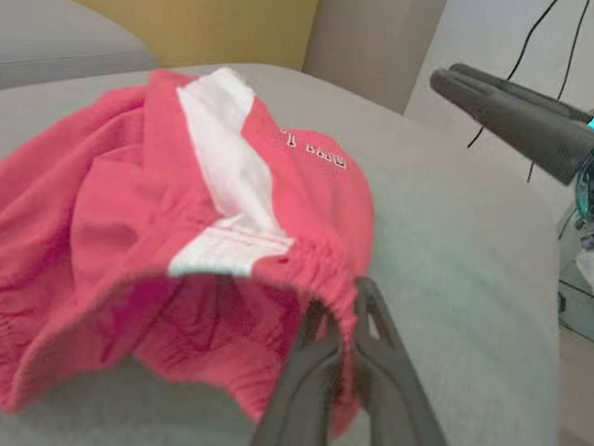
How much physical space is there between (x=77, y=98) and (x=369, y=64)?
0.632m

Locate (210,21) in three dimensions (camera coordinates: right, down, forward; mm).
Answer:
(-134, -315, 664)

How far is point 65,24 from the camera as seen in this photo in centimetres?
59.6

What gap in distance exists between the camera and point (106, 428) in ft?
0.455

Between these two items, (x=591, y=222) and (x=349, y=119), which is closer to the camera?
(x=591, y=222)

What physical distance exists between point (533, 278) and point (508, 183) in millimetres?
196

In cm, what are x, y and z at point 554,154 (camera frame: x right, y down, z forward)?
(11.1, -3.0, 16.1)

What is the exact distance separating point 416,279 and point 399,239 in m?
0.041

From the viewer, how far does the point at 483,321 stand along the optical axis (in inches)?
9.86

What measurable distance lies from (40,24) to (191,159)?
554 mm

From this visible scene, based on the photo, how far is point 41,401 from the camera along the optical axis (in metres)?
0.141

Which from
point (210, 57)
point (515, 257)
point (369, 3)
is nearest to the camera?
point (515, 257)

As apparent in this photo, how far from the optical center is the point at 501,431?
18.9 cm

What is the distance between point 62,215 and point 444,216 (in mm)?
284

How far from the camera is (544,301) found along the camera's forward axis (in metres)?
0.290

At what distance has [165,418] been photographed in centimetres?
14.7

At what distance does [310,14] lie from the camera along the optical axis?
33.58 inches

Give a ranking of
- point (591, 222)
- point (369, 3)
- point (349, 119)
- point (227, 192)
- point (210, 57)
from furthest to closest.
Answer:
point (369, 3) > point (210, 57) > point (349, 119) > point (591, 222) > point (227, 192)

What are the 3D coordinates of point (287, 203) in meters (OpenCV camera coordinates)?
(-0.003, -0.006, 0.133)

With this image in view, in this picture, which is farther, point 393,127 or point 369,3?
point 369,3

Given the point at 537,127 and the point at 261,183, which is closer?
the point at 261,183

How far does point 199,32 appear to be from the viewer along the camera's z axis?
669 millimetres

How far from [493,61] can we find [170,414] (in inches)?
42.70
